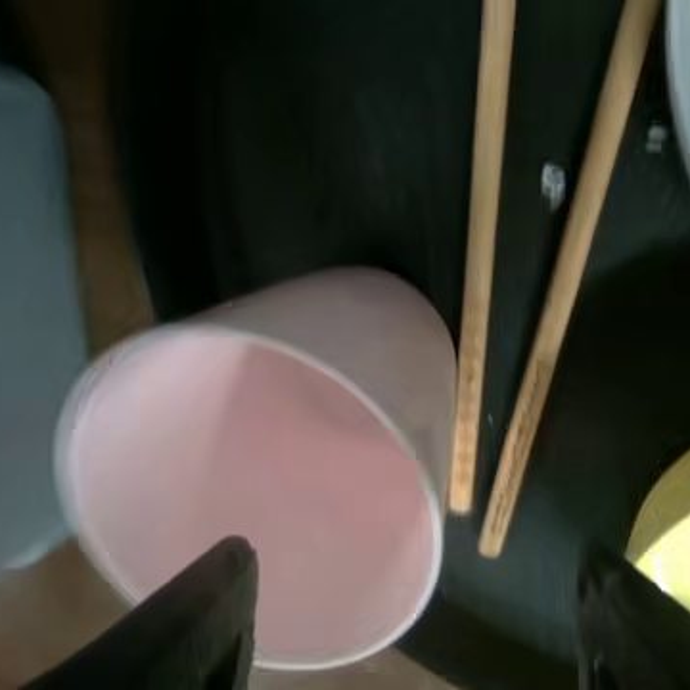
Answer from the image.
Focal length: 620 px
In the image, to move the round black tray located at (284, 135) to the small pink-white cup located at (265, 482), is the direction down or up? down
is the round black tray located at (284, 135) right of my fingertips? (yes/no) No
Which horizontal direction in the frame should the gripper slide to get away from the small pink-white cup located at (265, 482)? right
